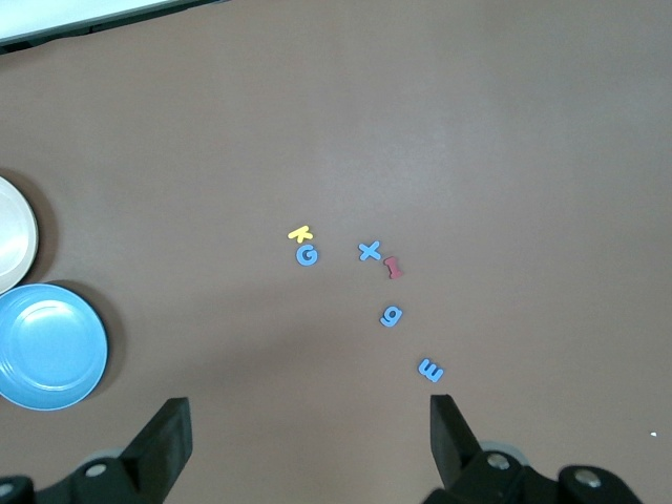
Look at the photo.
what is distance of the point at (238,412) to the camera 644mm
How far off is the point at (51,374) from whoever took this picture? 634mm
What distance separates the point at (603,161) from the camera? 605mm
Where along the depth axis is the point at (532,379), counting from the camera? 638mm
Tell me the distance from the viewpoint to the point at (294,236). 616mm
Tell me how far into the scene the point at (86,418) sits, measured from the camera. 647mm
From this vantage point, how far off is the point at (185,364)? 637mm
